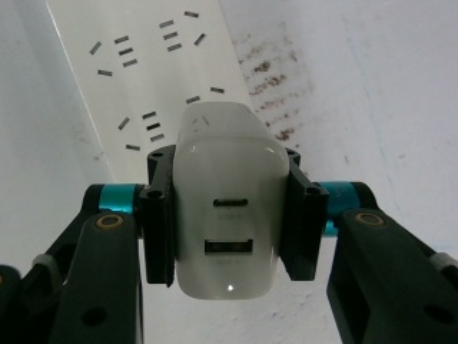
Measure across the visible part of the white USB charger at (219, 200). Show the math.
Physical span ≈ 3.1 cm
Edge pixels: (176, 200), (284, 200)
Span in pixels = 284 − 176 = 108 px
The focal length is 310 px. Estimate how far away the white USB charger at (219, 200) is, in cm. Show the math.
Distance = focal length × physical span ÷ span in pixels = 310 × 3.1 ÷ 108 = 8.9 cm
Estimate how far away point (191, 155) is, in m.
0.086
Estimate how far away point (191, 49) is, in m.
0.165
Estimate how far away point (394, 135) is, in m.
0.207
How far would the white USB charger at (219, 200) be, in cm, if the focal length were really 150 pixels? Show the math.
Distance = focal length × physical span ÷ span in pixels = 150 × 3.1 ÷ 108 = 4.3 cm
